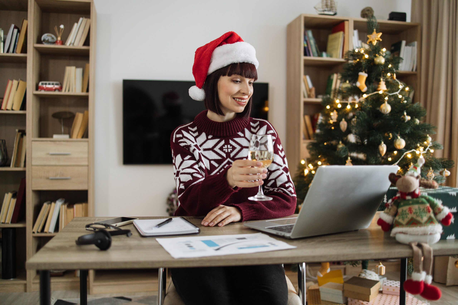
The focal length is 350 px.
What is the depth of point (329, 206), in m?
0.87
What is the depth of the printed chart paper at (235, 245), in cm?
80.9
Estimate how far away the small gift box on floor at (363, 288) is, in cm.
201.0
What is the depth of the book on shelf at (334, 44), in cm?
300.4
